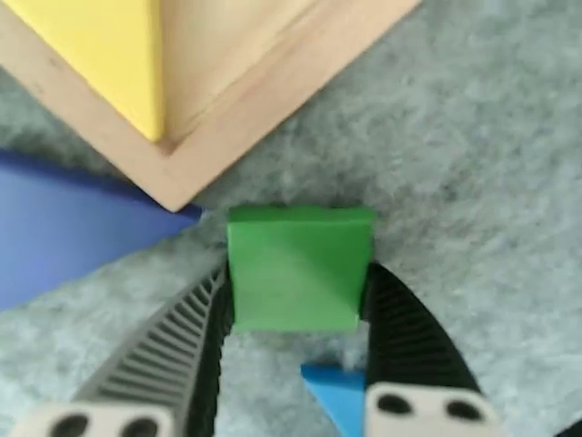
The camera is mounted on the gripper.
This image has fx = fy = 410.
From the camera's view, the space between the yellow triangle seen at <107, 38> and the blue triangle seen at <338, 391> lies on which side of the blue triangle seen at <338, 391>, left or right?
left
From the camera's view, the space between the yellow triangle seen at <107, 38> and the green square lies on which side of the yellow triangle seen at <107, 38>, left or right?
right
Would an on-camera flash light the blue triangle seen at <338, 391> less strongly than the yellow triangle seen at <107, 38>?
yes
